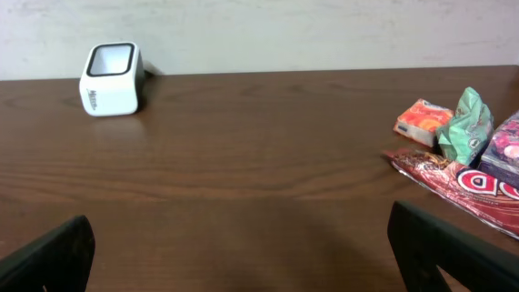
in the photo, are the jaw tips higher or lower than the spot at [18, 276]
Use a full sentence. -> In the photo, the jaw tips appear higher than the spot at [18, 276].
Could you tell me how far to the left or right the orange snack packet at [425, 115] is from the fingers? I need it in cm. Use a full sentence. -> Taken left-right from the claw, the orange snack packet at [425, 115] is located 25.8 centimetres to the right.
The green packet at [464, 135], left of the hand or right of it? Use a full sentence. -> To line up with the green packet at [464, 135], the gripper must shift right.
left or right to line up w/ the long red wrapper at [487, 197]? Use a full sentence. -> To reach the long red wrapper, the hand has to go right.
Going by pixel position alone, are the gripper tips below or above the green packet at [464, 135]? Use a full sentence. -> The gripper tips appear below the green packet at [464, 135] in the 2D image.
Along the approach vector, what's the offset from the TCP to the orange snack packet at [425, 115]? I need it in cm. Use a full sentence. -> To be level with the orange snack packet at [425, 115], the gripper must still advance 29.2 centimetres.
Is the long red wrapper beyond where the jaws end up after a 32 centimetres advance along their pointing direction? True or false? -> false
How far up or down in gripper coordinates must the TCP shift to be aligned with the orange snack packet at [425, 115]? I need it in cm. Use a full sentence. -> For the arm to point straight at the orange snack packet at [425, 115], its up/down shift in the end effector's frame is 7.8 centimetres down.
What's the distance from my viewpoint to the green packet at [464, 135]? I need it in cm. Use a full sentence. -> The range from the camera to the green packet at [464, 135] is 33.0 centimetres.
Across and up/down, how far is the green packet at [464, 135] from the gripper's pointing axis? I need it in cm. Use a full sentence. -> To line the gripper up with the green packet at [464, 135] in its own frame, it should move 26.1 centimetres to the right and 7.5 centimetres down.
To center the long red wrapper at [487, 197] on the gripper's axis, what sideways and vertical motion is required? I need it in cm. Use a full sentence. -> To center the long red wrapper at [487, 197] on the tool axis, the gripper moves 24.9 centimetres to the right and 11.0 centimetres down.
